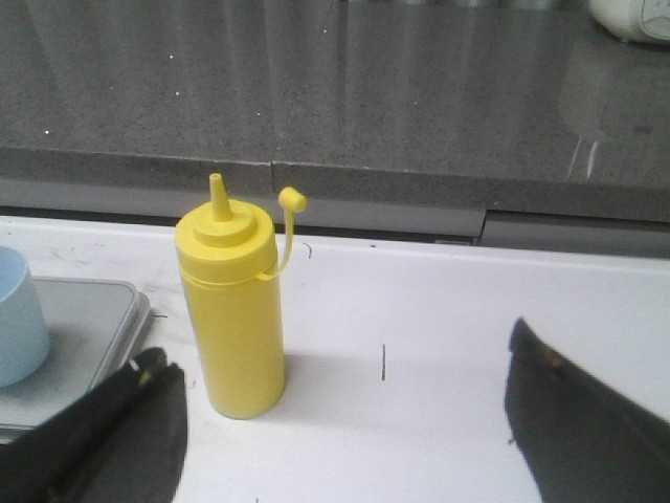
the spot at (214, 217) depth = 31 centimeters
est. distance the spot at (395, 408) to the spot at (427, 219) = 22 centimeters
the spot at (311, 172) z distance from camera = 52 centimeters
